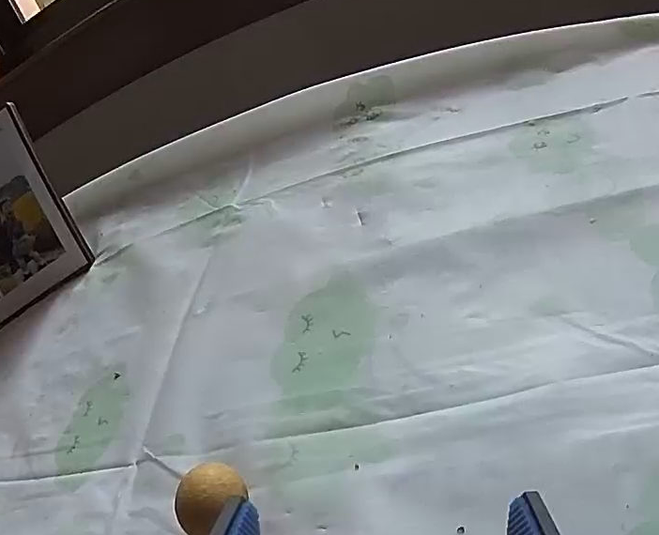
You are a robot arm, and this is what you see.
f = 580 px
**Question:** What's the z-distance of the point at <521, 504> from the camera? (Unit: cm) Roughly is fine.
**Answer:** About 10 cm.

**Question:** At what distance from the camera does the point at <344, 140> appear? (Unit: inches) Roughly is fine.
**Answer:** I'd say 15 in.

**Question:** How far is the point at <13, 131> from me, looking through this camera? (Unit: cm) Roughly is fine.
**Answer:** 38 cm, roughly.

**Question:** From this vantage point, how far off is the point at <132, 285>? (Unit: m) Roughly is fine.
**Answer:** The camera is 0.35 m from the point at <132, 285>.

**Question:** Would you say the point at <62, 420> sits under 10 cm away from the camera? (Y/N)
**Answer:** N

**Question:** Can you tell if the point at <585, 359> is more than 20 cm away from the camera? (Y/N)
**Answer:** N

